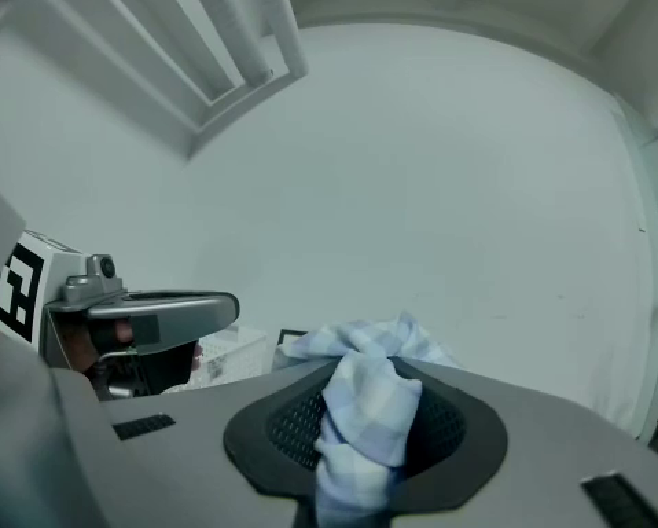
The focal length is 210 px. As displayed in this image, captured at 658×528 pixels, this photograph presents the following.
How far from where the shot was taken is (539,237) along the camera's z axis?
48.7 cm

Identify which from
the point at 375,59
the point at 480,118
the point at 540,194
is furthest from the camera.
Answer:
the point at 375,59

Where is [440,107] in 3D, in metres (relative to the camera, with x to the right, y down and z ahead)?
(0.410, -0.614, 0.609)

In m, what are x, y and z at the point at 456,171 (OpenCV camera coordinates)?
(0.424, -0.317, 0.577)

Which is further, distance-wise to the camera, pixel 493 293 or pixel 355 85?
pixel 355 85

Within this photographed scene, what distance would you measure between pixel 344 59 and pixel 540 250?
1174mm

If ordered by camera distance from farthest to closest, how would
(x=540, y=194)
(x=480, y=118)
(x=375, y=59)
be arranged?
(x=375, y=59), (x=480, y=118), (x=540, y=194)

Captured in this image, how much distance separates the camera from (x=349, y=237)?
640 millimetres

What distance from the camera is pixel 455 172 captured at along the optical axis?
57.8 cm

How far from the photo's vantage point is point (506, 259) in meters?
0.516

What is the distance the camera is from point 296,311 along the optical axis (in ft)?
2.166

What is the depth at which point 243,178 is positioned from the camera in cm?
75.7

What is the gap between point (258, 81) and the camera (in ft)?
2.601

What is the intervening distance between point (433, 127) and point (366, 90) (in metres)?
0.327

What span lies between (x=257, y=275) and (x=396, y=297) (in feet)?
1.495

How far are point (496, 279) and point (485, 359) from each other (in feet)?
0.849

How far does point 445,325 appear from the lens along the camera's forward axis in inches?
21.55

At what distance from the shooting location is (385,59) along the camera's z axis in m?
0.686

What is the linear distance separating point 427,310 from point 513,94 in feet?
3.452

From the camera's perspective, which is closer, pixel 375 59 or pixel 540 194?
pixel 540 194

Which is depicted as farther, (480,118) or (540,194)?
(480,118)

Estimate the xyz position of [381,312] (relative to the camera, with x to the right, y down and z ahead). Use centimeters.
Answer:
(15.2, 14.7, 59.7)

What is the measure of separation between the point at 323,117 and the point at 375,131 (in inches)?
8.63
